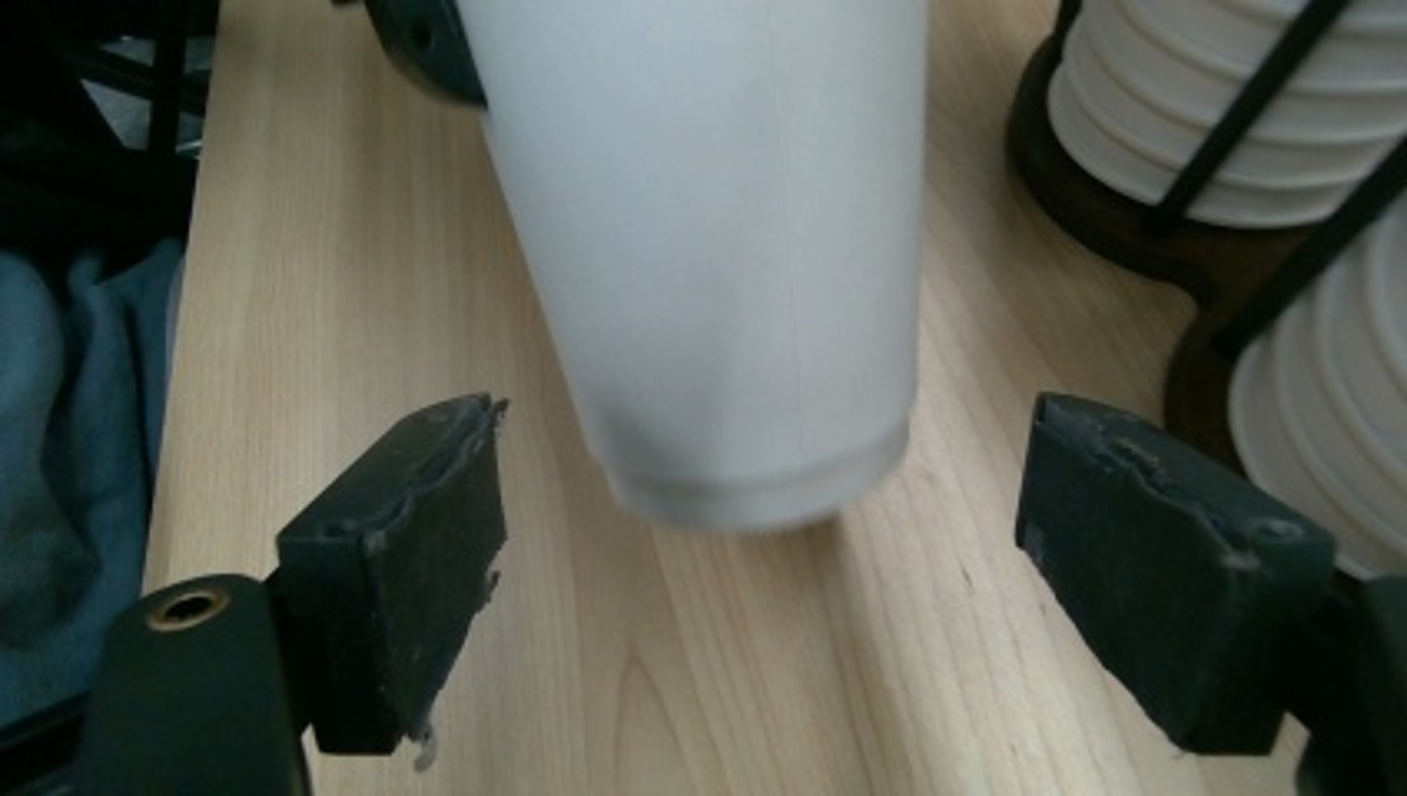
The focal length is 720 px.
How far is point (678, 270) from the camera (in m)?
0.102
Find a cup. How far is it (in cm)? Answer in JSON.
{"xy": [705, 124], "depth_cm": 9.2}
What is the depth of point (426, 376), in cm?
20.9
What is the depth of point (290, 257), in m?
0.235
